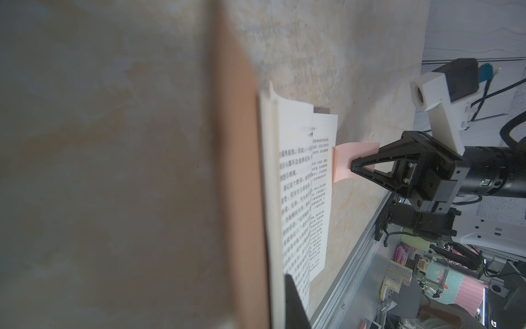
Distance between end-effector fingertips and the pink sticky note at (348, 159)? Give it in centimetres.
18.8 cm

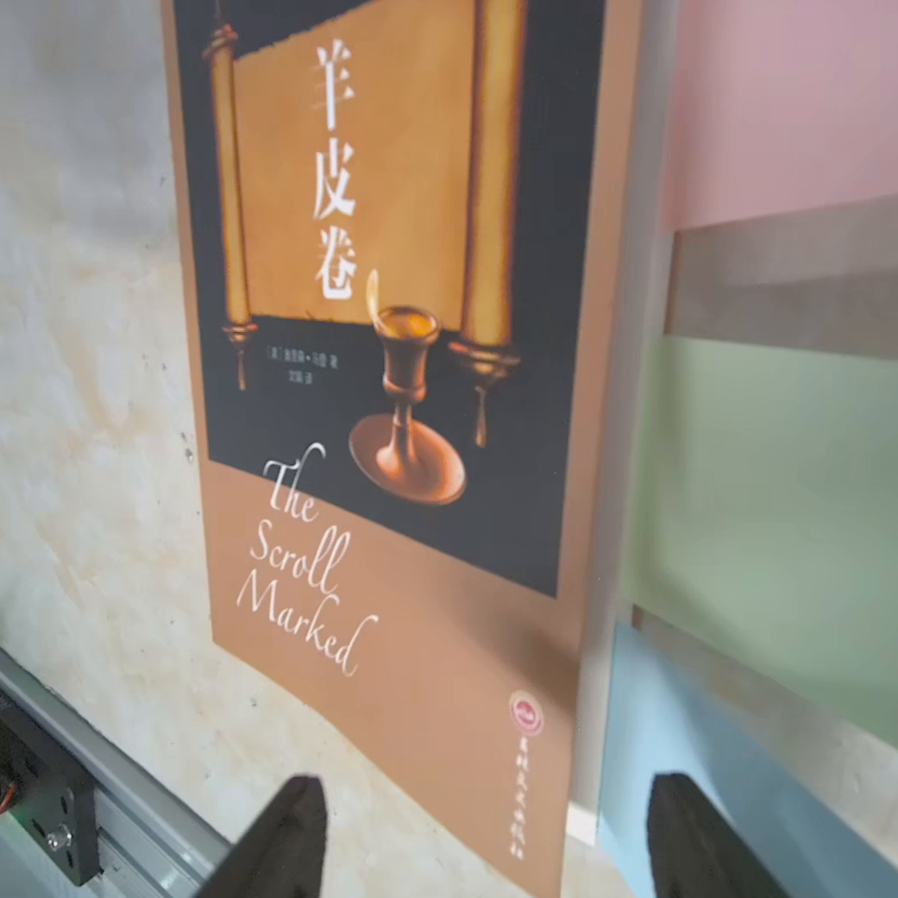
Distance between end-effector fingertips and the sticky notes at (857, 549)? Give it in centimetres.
7.5 cm

